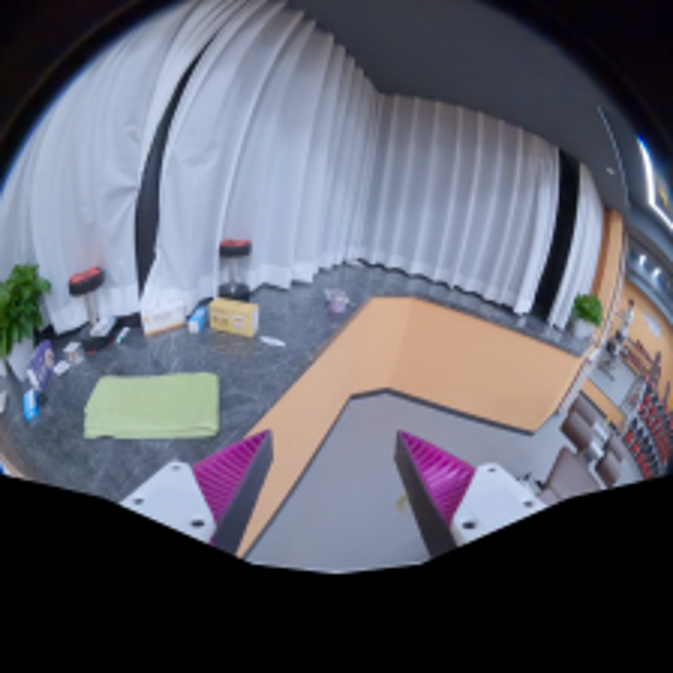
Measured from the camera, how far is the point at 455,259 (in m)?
1.863

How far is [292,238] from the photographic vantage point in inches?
46.45

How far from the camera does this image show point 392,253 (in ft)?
6.605

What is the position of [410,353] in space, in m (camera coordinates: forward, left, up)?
(1.900, -0.543, -0.129)

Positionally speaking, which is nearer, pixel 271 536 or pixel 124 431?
pixel 124 431

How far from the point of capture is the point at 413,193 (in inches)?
68.84

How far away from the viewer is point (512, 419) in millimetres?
1855

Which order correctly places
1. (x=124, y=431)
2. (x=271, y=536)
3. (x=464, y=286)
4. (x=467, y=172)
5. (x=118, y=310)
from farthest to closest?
1. (x=464, y=286)
2. (x=467, y=172)
3. (x=271, y=536)
4. (x=118, y=310)
5. (x=124, y=431)

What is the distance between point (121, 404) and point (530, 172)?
2.612 meters

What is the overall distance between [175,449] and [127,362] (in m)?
0.400

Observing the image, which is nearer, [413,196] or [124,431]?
[124,431]

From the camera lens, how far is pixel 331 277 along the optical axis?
1616mm

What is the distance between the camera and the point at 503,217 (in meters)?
1.589

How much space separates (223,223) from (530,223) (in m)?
2.077

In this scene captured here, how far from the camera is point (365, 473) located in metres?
1.394

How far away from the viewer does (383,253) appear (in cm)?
204.7

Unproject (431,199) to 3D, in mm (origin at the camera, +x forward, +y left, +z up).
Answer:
(1727, -720, 1038)

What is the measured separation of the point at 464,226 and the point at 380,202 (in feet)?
2.239

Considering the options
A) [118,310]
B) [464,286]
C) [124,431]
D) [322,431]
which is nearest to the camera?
[124,431]

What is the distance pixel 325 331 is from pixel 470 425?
64.87 inches

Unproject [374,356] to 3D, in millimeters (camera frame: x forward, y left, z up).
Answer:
(1832, -261, -143)

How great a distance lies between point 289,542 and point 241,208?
5.037 feet

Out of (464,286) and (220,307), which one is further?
(464,286)
